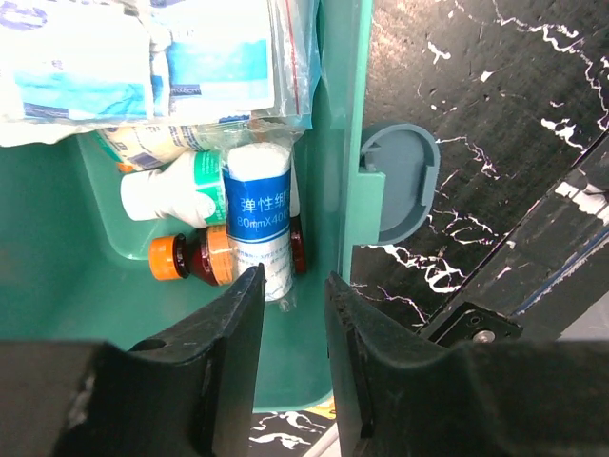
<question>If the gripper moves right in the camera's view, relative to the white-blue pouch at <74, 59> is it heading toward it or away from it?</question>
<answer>Away from it.</answer>
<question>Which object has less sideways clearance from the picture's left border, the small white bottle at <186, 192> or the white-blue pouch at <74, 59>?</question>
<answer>The white-blue pouch.</answer>
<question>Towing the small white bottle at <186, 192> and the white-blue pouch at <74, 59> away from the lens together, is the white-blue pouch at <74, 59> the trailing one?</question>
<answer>Yes.</answer>
